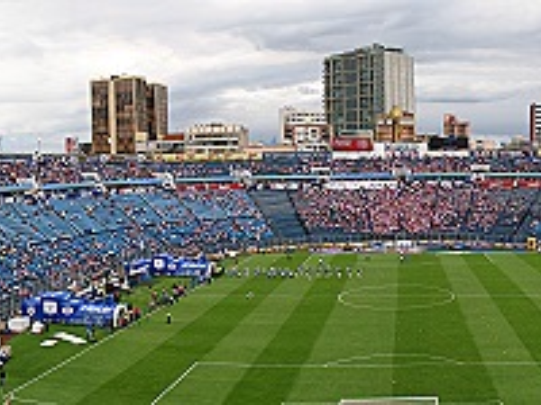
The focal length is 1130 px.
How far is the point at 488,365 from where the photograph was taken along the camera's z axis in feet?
125

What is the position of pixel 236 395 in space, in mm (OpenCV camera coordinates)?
(-1004, 5924, 34848)

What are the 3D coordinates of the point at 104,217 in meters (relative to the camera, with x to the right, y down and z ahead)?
(-10.92, 0.99, 76.58)

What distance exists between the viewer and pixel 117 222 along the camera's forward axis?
250ft

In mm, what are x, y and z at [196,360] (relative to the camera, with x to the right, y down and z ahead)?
(-2579, 5584, 40316)

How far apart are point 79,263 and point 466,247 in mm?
28836

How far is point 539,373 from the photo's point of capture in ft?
120

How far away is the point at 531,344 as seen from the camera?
4137 centimetres

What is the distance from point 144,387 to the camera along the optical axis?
36319mm

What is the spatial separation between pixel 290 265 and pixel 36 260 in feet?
50.9

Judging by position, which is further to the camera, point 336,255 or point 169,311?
point 336,255

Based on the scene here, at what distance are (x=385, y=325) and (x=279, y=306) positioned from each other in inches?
287

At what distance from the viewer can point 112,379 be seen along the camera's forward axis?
37.7 m

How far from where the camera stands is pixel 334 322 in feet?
156

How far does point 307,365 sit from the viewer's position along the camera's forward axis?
38768 mm

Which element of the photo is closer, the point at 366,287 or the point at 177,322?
the point at 177,322

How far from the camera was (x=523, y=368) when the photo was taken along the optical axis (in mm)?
37360

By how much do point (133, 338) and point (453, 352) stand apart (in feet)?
41.5

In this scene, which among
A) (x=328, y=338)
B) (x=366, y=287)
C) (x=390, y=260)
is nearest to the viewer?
(x=328, y=338)

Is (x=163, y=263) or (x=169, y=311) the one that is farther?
(x=163, y=263)

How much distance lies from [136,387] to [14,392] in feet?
12.2

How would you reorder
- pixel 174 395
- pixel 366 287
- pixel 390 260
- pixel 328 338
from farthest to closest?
pixel 390 260 → pixel 366 287 → pixel 328 338 → pixel 174 395

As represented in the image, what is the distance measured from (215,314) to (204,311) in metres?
0.94
